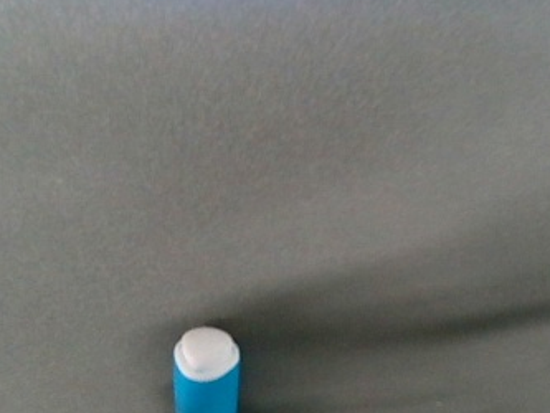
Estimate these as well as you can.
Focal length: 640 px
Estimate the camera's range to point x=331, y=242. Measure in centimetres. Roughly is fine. 13 centimeters
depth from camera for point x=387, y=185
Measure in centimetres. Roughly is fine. 12 centimeters
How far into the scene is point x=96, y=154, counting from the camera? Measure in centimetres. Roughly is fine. 13 centimeters
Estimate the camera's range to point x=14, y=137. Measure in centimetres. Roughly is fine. 13 centimeters
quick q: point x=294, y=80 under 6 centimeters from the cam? no
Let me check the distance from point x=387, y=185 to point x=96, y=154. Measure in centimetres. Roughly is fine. 6 centimeters
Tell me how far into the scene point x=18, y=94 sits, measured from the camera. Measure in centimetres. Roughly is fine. 12 centimeters
